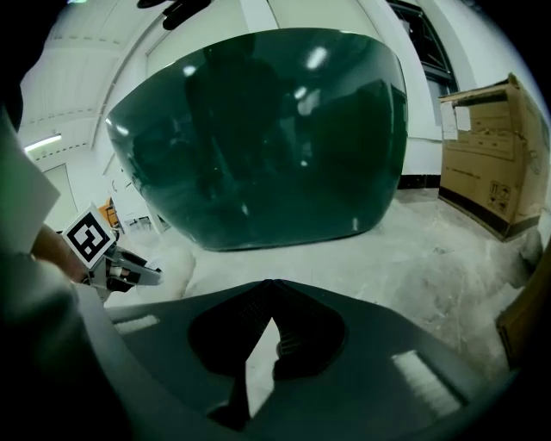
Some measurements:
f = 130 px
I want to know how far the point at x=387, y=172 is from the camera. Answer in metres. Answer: That's 0.241m.
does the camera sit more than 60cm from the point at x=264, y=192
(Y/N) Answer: N
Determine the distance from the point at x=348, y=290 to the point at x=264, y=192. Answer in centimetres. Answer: 26.5cm
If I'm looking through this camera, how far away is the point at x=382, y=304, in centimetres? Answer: About 16.6cm.
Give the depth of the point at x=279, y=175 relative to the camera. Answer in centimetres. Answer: Roughly 25.4cm.
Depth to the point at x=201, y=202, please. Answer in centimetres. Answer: Looks like 29.9cm.
